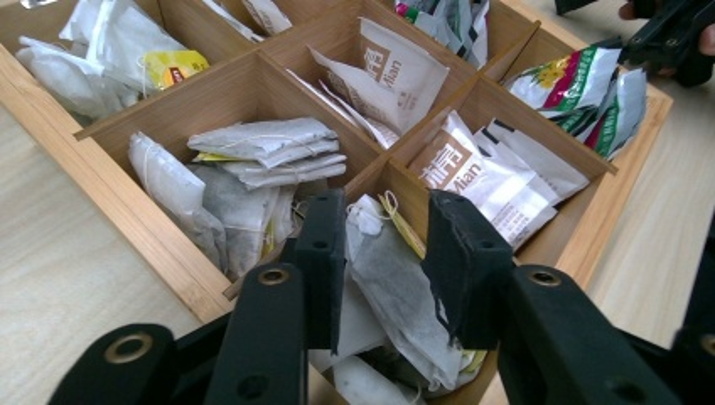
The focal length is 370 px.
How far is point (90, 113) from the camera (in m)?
0.13
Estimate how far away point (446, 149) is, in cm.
16.3
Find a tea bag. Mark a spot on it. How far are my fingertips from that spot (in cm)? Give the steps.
Where the fingertips would meet: pixel (388, 227), depth ≈ 11.4 cm
Tea bag: pixel (174, 188), depth ≈ 11.3 cm
Forward = object depth - fingertip depth = 11.3 - 11.4 = -0.1 cm
Right of the fingertips ≈ -6.6 cm
Down from the fingertips ≈ -1.2 cm
Straight-line distance = √(forward² + right² + down²) = √((-0.1)² + (-6.6)² + (-1.2)²) = 6.7 cm
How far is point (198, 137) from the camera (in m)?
0.14
